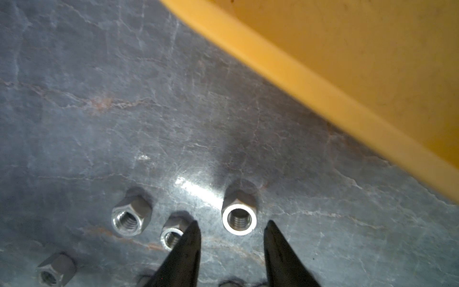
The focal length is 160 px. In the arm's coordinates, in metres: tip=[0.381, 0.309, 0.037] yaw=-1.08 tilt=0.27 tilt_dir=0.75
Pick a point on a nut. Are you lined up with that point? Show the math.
Nut: pixel (131, 213)
Where the gripper would land: (232, 213)
Gap right in the picture ≈ -0.076 m
Gap up in the picture ≈ -0.006 m
Picture right, in the arm's axes = (cos(yaw), sin(yaw)) = (cos(-1.08), sin(-1.08)) = (0.471, -0.882)
Picture up, in the arm's axes = (-sin(yaw), cos(yaw)) = (0.882, 0.471)
Move = gap right × picture right + gap up × picture up = -0.076 × (0.471, -0.882) + (-0.006) × (0.882, 0.471) = (-0.041, 0.064) m
New position = tip + move = (0.381, 0.309) + (-0.041, 0.064) = (0.340, 0.373) m
Distance to move = √((-0.041)² + 0.064²) = 0.076 m
Lined up (within 0.02 m)? 0.076 ≥ 0.02, so no
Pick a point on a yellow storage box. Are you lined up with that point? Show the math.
Yellow storage box: pixel (364, 59)
Where the gripper would land: (232, 213)
Gap right in the picture ≈ 0.070 m
Gap up in the picture ≈ 0.092 m
Picture right, in the arm's axes = (cos(yaw), sin(yaw)) = (cos(-1.08), sin(-1.08)) = (0.471, -0.882)
Picture up, in the arm's axes = (-sin(yaw), cos(yaw)) = (0.882, 0.471)
Move = gap right × picture right + gap up × picture up = 0.070 × (0.471, -0.882) + 0.092 × (0.882, 0.471) = (0.114, -0.018) m
New position = tip + move = (0.381, 0.309) + (0.114, -0.018) = (0.495, 0.291) m
Distance to move = √(0.114² + (-0.018)²) = 0.115 m
Lined up (within 0.02 m)? 0.115 ≥ 0.02, so no
